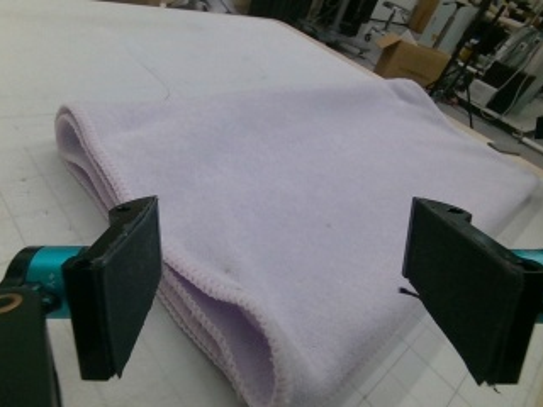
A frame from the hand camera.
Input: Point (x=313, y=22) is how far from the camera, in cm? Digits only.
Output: 344
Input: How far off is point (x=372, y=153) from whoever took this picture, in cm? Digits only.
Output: 29
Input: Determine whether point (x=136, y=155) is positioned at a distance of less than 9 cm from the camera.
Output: no
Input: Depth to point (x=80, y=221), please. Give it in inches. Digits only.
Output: 6
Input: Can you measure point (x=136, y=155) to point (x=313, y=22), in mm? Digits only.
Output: 3695
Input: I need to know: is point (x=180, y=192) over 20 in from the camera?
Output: no
